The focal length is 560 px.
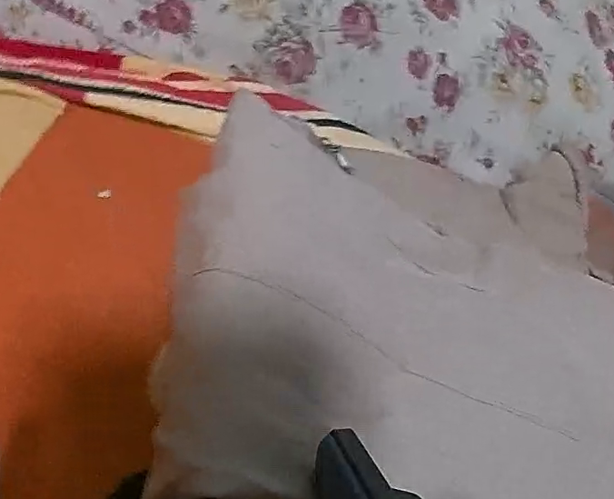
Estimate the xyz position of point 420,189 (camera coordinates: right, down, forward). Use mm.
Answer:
(62, -32, 298)

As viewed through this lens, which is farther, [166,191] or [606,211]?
[606,211]

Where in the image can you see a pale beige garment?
(451,344)

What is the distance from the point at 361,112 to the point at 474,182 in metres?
0.089

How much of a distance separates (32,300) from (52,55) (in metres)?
0.195

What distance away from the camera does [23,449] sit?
12.6 cm

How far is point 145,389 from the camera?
158mm

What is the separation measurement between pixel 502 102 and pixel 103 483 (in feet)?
1.065

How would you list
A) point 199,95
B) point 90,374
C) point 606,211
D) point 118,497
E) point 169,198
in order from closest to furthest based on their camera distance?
point 118,497
point 90,374
point 169,198
point 199,95
point 606,211

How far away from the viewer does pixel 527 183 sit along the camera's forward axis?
1.111 ft

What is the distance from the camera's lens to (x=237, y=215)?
150 mm

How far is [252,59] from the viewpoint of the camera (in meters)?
0.322

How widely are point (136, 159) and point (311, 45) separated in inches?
5.35

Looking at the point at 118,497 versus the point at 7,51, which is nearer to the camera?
the point at 118,497

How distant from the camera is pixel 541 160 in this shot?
13.64 inches

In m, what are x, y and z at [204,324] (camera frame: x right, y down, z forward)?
(-0.023, 0.017, 0.125)

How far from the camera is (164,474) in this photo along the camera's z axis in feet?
0.348

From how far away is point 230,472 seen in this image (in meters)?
0.109
